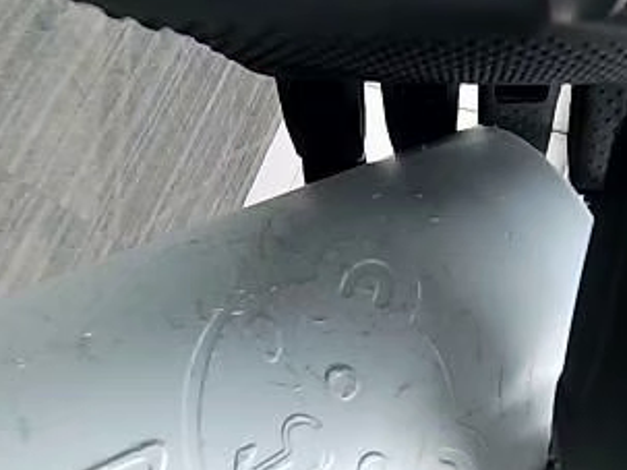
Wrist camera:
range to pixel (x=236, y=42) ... 7.4 centimetres
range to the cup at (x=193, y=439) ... 9.0 centimetres
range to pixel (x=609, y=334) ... 5.6 centimetres
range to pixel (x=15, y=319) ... 10.2 centimetres
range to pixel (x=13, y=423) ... 9.2 centimetres
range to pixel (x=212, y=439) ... 8.9 centimetres
